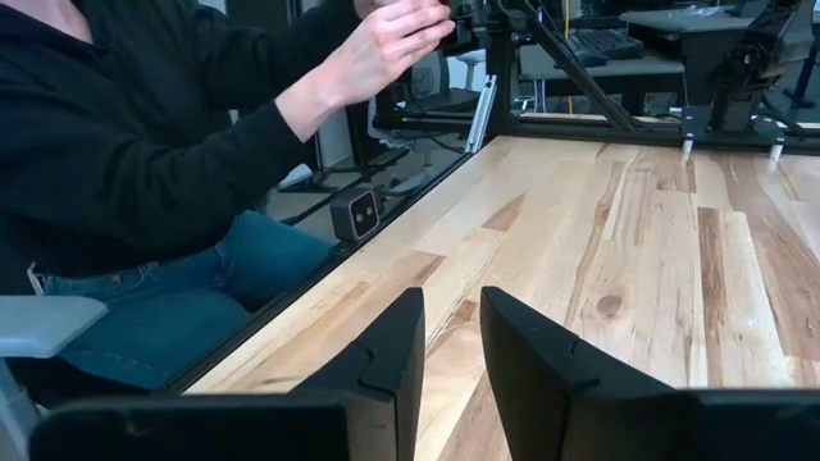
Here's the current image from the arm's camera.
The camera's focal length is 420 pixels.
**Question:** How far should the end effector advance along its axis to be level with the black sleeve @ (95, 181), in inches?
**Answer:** approx. 11.1 inches

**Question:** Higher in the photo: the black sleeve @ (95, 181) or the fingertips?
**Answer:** the black sleeve @ (95, 181)

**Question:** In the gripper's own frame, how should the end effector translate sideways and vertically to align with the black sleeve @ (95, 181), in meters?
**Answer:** left by 0.308 meters and down by 0.035 meters

